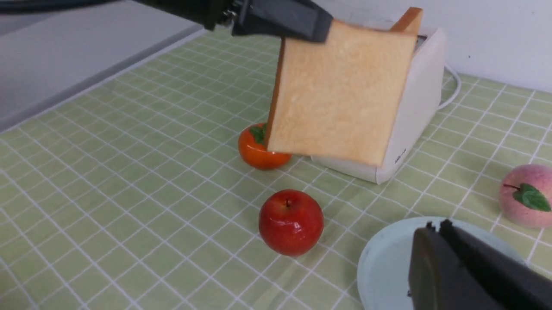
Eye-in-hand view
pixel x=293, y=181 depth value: 0.603 meters.
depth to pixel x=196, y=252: 0.520 meters.
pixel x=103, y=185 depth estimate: 0.651 meters.
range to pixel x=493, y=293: 0.080 meters.
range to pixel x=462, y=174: 0.569 meters.
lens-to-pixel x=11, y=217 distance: 0.620 meters.
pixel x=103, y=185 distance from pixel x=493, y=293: 0.666 meters.
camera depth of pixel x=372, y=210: 0.537 meters.
